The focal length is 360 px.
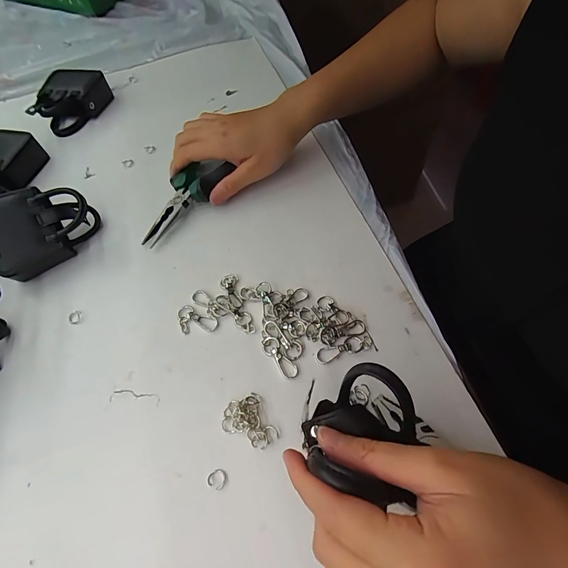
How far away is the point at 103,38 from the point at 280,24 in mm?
296

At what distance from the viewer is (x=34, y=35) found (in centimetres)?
60.7

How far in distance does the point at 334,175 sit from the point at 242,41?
0.331 m

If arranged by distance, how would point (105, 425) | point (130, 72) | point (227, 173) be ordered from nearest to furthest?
point (105, 425) < point (227, 173) < point (130, 72)

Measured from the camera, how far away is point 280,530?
24.1cm

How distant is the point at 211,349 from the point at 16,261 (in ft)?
0.659

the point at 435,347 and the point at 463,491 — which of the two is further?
the point at 435,347

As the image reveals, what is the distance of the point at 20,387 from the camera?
30.5cm

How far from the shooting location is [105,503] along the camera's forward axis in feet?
0.830

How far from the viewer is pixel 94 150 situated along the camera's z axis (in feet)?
1.455

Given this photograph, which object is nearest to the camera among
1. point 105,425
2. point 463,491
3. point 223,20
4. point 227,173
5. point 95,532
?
point 463,491

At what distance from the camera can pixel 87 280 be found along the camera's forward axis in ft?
1.146

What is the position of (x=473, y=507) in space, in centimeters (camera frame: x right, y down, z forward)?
(7.4, 8.7, 14.0)

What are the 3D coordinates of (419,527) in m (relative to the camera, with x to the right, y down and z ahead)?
(0.053, 0.095, 0.139)

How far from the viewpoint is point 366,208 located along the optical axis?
1.229ft

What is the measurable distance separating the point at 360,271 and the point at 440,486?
207 millimetres

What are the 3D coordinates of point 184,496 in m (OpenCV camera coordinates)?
(-0.070, 0.150, 0.253)

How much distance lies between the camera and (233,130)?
35.8 cm

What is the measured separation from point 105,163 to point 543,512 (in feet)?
1.615

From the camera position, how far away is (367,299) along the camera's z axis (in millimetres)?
320

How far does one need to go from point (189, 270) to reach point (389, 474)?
25.3cm

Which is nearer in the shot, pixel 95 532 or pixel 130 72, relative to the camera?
pixel 95 532
